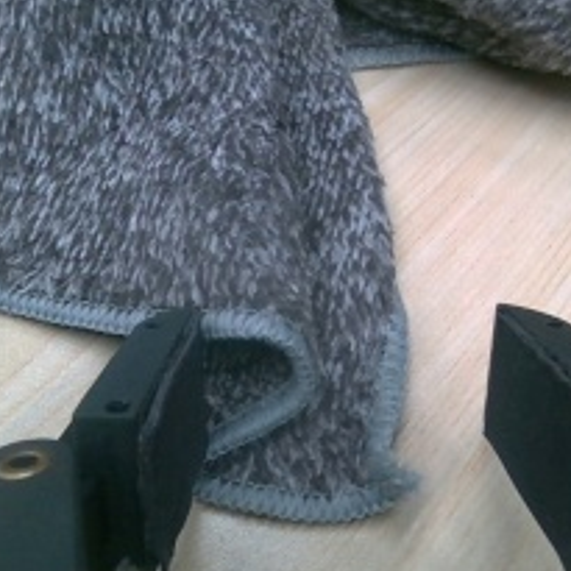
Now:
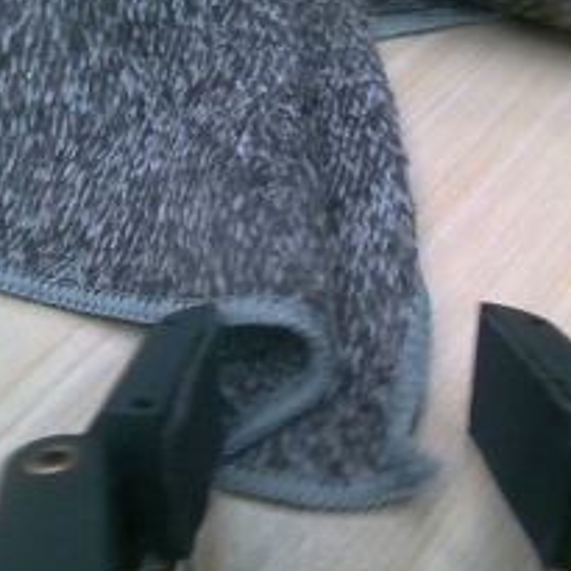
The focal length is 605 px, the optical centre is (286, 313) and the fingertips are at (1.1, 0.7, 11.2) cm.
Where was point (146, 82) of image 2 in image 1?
[120, 94]
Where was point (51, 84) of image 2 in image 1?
[23, 94]
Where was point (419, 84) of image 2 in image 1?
[387, 122]
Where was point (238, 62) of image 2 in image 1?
[213, 78]
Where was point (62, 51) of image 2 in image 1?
[36, 61]
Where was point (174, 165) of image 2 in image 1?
[146, 176]
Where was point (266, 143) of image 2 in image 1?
[240, 157]
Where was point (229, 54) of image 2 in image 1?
[205, 70]
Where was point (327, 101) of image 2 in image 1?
[304, 125]
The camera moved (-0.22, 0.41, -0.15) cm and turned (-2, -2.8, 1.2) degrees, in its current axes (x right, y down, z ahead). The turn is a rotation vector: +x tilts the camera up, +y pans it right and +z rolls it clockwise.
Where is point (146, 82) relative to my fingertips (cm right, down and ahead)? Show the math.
Match in image 1: (120, 94)
Lens distortion: small
Without the rotation = (120, 94) rotated by (2, 2.8, -1.2) degrees = (145, 76)
Parallax in y = 76 - 82 = -6 px, too small to triangulate
Estimated depth ≈ 13.7 cm
Right of the camera = (x - centre x) × depth / focal length = (146 - 286) × 13.7 / 605 = -3.2 cm
Down from the camera = (y - centre y) × depth / focal length = (82 - 313) × 13.7 / 605 = -5.2 cm
Offset = (right, down, depth) - fingertips = (-3.2, -5.2, 13.7) - (1.1, 0.7, 11.2) = (-4.3, -5.9, 2.5) cm
Between the fingers? no
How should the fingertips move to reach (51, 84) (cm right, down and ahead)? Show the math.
Match in image 1: (23, 94)
Lens distortion: small
Without the rotation = (23, 94) rotated by (2, 2.8, -1.2) degrees = (50, 80)
Parallax in y = 80 - 84 = -4 px, too small to triangulate
Estimated depth ≈ 13.6 cm
Right of the camera = (x - centre x) × depth / focal length = (51 - 286) × 13.6 / 605 = -5.3 cm
Down from the camera = (y - centre y) × depth / focal length = (84 - 313) × 13.6 / 605 = -5.1 cm
Offset = (right, down, depth) - fingertips = (-5.3, -5.1, 13.6) - (1.1, 0.7, 11.2) = (-6.4, -5.8, 2.4) cm
Between the fingers? no
